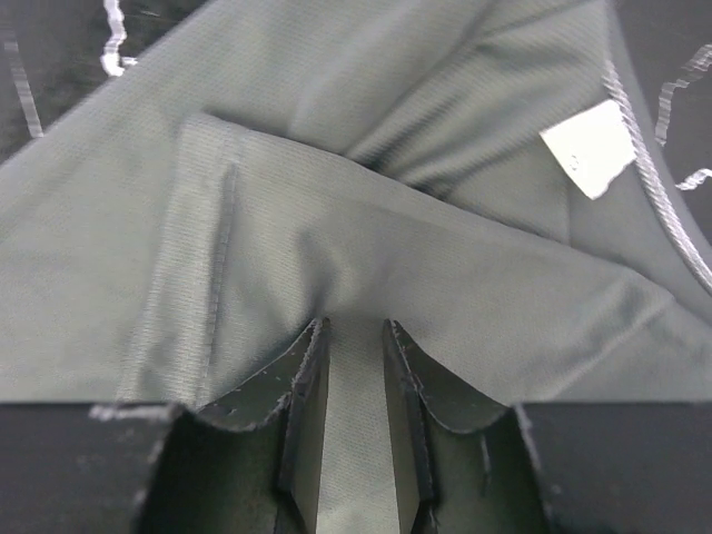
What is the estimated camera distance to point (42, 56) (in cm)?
13.2

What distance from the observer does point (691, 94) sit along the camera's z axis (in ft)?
0.472

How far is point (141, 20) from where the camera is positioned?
131mm

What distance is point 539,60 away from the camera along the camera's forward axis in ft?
0.449

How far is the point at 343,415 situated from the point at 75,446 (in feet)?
0.425

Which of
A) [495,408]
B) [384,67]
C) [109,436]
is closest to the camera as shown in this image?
[109,436]

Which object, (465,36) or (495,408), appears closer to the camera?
(495,408)

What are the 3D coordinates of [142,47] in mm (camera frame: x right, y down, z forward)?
(-67, -69, 133)

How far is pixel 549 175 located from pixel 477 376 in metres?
0.074

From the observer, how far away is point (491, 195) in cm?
14.6

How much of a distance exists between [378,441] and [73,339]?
0.363 feet

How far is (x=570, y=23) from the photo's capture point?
13.3 cm

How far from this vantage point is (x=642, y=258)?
153mm

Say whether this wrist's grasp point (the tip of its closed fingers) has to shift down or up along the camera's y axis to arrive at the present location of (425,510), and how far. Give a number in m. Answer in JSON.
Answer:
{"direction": "down", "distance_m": 0.018}

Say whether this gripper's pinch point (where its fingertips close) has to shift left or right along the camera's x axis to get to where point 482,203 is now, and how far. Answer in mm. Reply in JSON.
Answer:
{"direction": "right", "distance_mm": 43}

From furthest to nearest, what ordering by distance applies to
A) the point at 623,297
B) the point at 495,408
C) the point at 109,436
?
the point at 623,297
the point at 495,408
the point at 109,436

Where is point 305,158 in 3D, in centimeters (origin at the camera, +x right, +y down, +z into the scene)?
(-1.7, -3.5, 13.4)

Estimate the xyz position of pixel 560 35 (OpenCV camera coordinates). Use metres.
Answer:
(0.062, -0.074, 0.134)

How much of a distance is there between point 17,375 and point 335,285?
0.111 meters

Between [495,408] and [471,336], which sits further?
[471,336]

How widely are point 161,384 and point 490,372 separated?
0.113 m

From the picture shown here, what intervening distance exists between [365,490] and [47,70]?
17.6 centimetres

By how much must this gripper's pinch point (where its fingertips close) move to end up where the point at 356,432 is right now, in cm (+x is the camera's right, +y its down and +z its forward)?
(0.0, 3.8, 0.7)

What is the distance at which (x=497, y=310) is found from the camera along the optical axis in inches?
5.99

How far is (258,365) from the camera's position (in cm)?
14.7

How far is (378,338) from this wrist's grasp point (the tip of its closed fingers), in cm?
0.9
